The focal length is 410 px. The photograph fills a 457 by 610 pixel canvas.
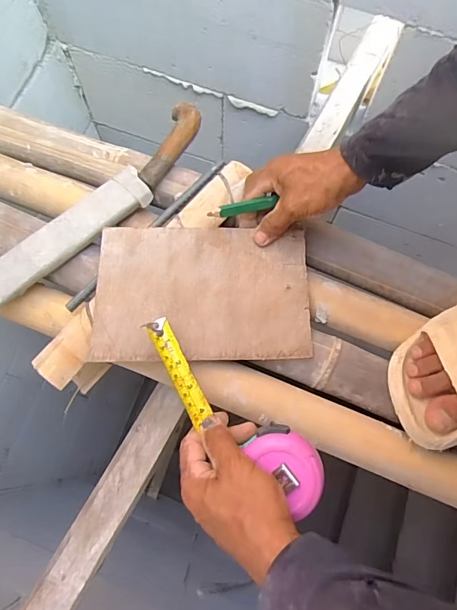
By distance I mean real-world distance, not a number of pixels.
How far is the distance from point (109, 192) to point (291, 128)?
411mm

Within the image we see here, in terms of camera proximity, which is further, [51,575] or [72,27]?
[72,27]

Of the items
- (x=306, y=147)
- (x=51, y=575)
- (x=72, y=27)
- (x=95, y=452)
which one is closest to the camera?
(x=51, y=575)

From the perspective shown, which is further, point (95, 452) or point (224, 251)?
point (95, 452)

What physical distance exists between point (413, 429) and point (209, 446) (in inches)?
8.56

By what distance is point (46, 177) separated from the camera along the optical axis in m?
0.537

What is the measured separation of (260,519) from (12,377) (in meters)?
0.914

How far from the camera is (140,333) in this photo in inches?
17.68

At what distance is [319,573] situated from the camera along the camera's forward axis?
0.255m

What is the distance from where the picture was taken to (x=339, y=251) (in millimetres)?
510

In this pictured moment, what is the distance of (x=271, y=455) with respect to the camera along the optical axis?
0.358 m

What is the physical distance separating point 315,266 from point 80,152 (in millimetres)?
347

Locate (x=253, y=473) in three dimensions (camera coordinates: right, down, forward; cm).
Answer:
(2.0, 13.3, 32.7)

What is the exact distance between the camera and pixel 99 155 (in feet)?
1.803

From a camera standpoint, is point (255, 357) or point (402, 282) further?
point (402, 282)

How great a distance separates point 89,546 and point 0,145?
523 millimetres

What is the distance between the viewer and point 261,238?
47.8 cm

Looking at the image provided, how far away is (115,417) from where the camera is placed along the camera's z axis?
171.6 centimetres

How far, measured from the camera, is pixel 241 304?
18.46 inches

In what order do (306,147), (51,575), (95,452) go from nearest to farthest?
(51,575) → (306,147) → (95,452)

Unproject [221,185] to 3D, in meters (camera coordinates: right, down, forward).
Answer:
(-0.008, -0.149, 0.516)

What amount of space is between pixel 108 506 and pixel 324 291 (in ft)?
1.152

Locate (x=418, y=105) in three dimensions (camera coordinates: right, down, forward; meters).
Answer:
(0.162, -0.171, 0.353)
